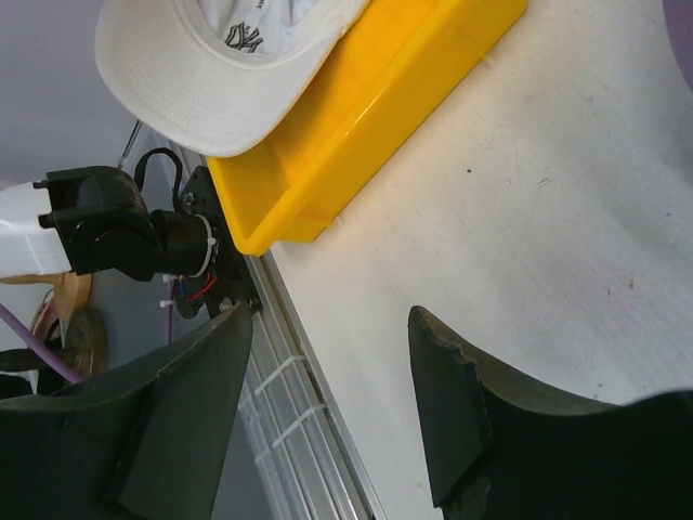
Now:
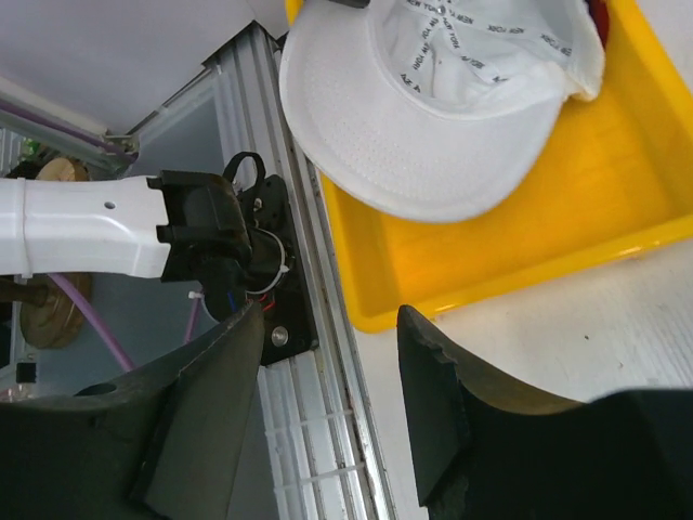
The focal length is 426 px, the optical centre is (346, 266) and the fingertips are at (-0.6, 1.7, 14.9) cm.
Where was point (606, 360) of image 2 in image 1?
[494, 184]
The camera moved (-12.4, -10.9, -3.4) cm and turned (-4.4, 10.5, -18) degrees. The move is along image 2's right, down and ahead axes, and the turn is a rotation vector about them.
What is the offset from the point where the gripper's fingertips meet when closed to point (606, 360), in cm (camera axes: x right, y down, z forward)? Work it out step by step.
In image 1: (494, 184)
Lens distortion: small
With the camera's turn undone = (494, 184) rotated by (4.4, -10.5, 18) degrees = (435, 191)
Disparity in x = 435 - 606 = -171 px
Pixels from centre = 435 - 346 = 89 px
Depth = (focal length * move right - pixels from centre * move ahead) / disparity = (426 * (-12.4) - 89 * (-3.4)) / (-171) = (-5282.4 - (-302.6)) / (-171) = -4979.8 / (-171) = 29.1 cm
Right of the camera: about 18.0 cm
Down from the camera: about 6.5 cm
Offset = (right, down, depth) - fingertips = (18.0, 6.5, 29.1) - (-0.6, 1.7, 14.9) = (18.6, 4.8, 14.2) cm
If I closed now, would that point be between the fingertips? no
